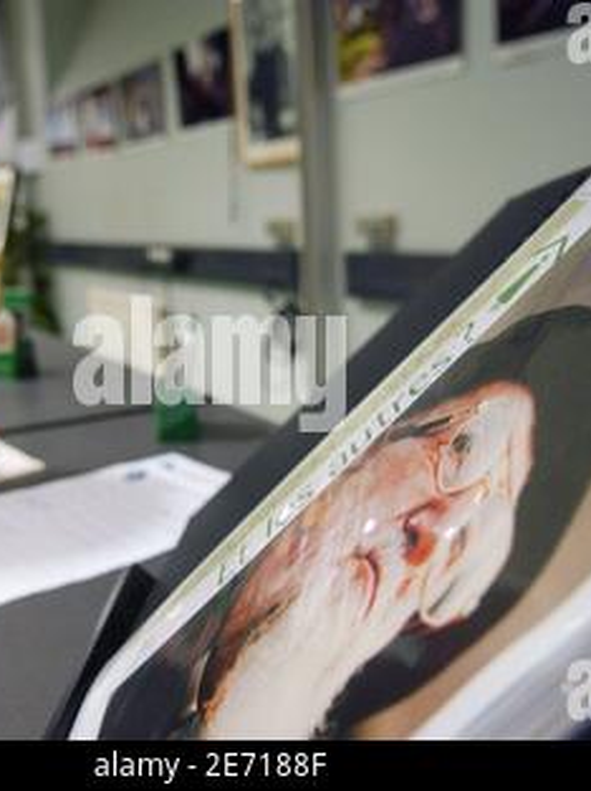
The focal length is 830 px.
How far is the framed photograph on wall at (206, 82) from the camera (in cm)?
220.3
